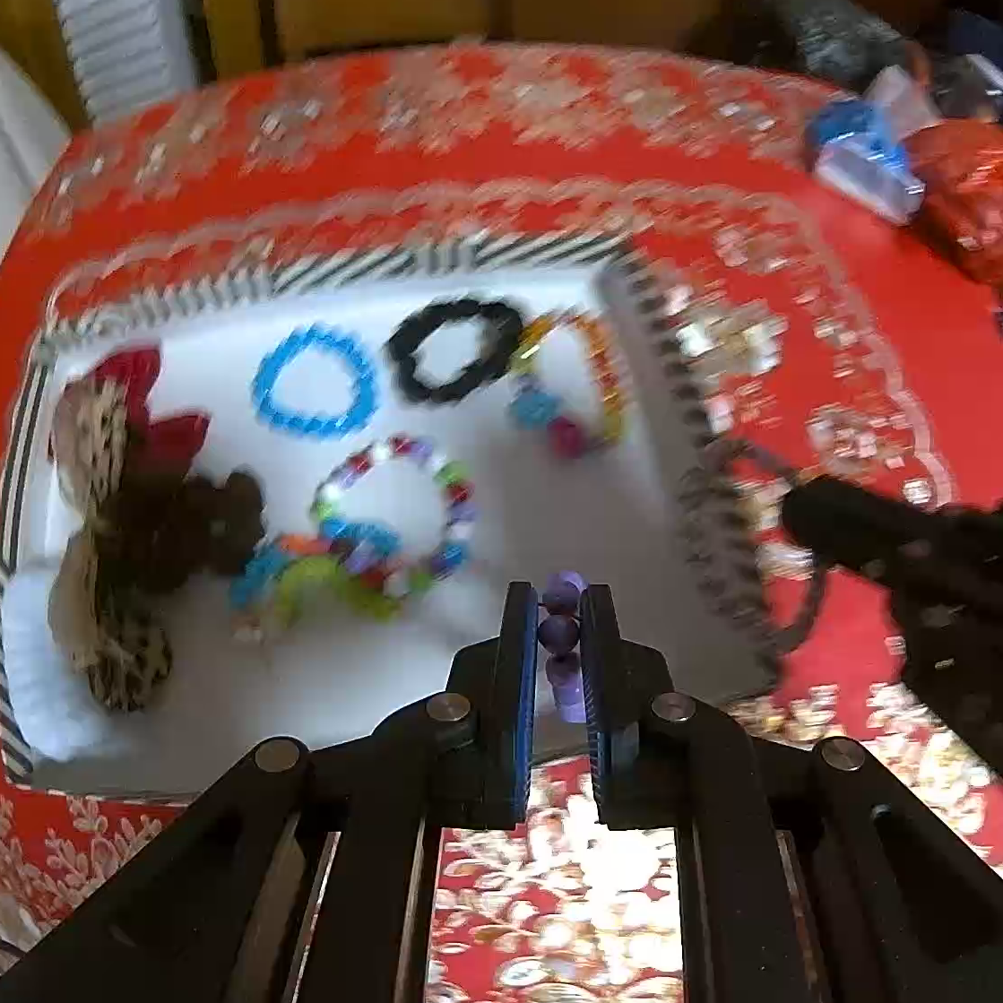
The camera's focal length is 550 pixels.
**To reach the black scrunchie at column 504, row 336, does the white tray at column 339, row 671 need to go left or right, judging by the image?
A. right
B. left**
A. right

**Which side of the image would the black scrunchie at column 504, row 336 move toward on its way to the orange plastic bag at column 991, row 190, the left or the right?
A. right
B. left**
A. right

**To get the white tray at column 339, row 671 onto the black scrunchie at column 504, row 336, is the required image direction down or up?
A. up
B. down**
A. up

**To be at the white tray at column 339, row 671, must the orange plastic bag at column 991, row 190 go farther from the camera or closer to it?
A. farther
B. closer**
B. closer

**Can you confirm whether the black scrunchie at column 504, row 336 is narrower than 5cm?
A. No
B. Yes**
A. No

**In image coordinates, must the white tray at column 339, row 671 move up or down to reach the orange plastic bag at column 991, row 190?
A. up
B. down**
A. up

